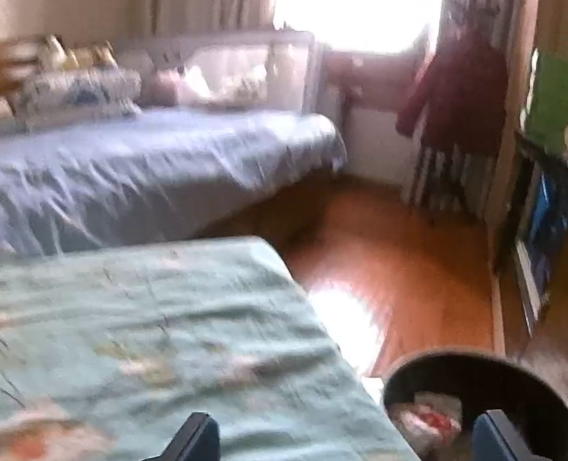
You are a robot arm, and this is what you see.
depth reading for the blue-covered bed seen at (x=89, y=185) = 0.75 meters.
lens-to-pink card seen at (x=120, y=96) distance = Not in the image.
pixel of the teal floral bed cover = (x=89, y=377)
